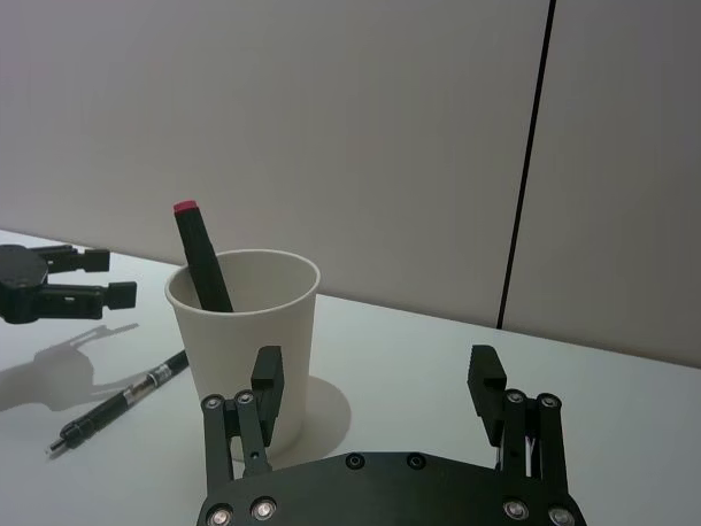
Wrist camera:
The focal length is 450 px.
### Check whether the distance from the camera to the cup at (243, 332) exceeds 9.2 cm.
Yes.

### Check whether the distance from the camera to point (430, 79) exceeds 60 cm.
No.

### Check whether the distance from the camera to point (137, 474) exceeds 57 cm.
No.

